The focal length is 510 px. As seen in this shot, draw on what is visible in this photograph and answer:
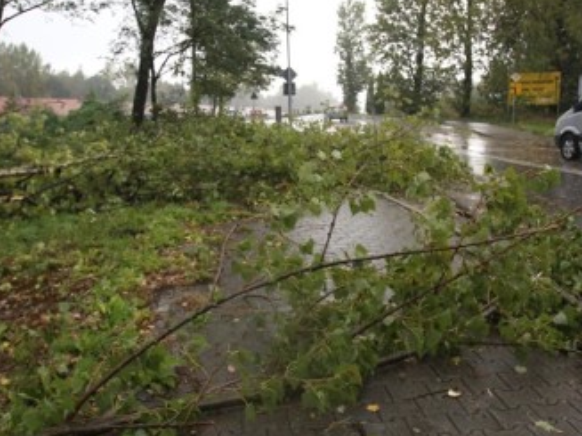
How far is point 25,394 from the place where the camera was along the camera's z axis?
9.41ft

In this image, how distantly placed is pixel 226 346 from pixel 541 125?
23.8 metres

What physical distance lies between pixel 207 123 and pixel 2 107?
5323 mm

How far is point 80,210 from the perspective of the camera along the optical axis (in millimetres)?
7532

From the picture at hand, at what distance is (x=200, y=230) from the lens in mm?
6713

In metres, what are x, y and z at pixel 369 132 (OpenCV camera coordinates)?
(0.80, -0.87, 5.23)

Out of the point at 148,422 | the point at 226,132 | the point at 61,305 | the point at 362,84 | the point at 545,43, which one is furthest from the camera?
the point at 362,84

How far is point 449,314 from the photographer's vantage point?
2.97 meters

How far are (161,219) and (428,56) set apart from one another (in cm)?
2865

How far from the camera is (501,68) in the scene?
27803 millimetres

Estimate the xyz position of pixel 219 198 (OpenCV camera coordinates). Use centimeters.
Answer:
(-115, -31, 831)

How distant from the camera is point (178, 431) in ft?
9.12

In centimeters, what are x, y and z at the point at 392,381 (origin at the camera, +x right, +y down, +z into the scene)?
(64, 104, 319)

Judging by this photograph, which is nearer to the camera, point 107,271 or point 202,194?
point 107,271

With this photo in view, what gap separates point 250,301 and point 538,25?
2493cm

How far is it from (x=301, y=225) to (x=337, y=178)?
3.65 meters

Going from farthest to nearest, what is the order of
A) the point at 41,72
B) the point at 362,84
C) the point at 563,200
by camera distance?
the point at 41,72 > the point at 362,84 > the point at 563,200

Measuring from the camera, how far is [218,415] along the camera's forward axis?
2915mm

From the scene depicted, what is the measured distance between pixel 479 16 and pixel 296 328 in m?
28.4

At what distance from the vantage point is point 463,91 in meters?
31.6

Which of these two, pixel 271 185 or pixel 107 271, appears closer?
pixel 107 271

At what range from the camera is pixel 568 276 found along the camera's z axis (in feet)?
13.2
